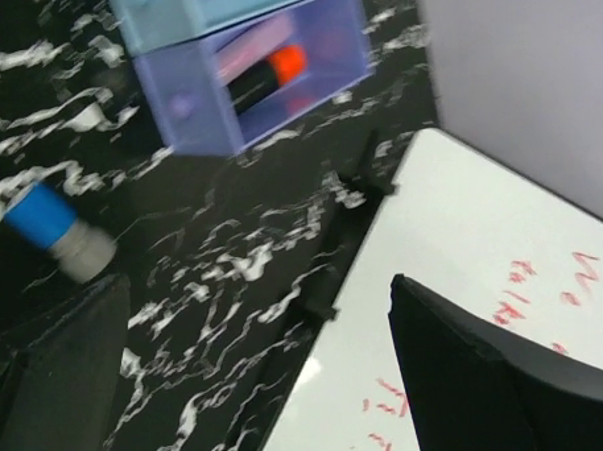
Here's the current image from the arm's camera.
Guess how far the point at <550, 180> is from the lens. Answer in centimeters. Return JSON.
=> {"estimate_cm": 62.7}
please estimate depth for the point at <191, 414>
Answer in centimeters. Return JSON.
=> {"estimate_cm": 41.3}
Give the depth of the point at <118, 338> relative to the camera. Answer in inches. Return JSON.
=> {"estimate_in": 5.3}
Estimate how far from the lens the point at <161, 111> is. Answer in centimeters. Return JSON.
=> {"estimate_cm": 36.2}
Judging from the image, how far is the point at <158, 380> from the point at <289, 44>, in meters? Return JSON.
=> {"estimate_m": 0.299}
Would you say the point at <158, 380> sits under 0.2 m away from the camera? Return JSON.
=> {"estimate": false}
